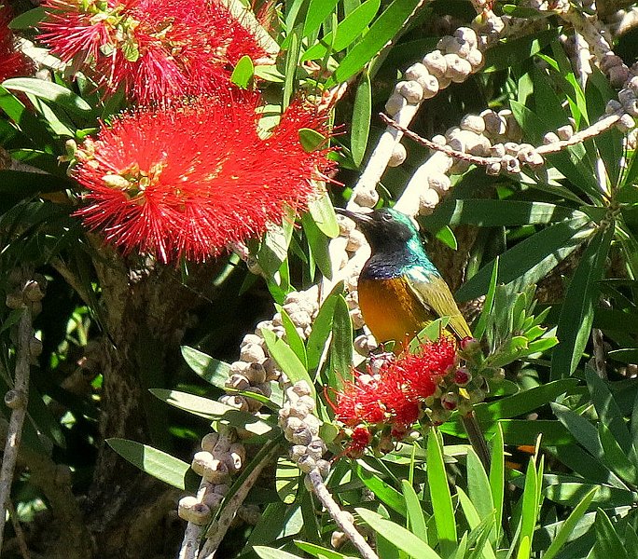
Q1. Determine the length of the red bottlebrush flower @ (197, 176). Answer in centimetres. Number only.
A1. 9.2

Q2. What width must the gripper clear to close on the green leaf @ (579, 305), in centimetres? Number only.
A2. 1.2

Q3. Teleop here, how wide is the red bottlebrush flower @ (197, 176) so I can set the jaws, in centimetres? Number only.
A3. 5.8

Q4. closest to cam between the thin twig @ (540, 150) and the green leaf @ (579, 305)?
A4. thin twig

